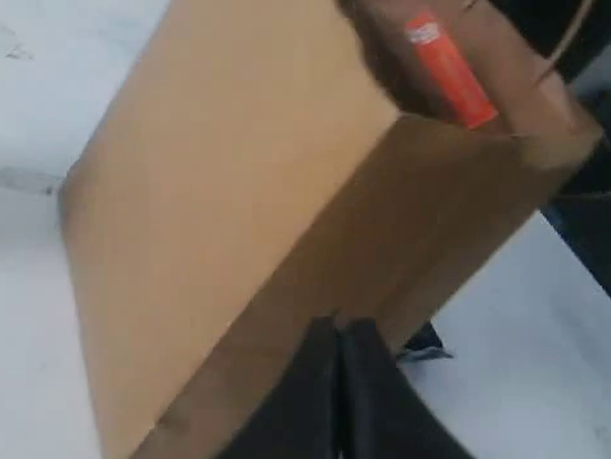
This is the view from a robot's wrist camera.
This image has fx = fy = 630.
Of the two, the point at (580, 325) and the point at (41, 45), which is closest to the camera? the point at (41, 45)
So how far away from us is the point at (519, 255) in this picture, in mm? 752 mm
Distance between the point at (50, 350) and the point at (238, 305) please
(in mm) 178 mm
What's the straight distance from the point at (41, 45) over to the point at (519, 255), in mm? 555 mm
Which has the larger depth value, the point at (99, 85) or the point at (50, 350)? the point at (99, 85)
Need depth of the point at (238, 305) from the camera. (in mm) 252 mm
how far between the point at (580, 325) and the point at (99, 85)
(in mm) 562 mm
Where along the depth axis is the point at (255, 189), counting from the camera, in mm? 249 mm
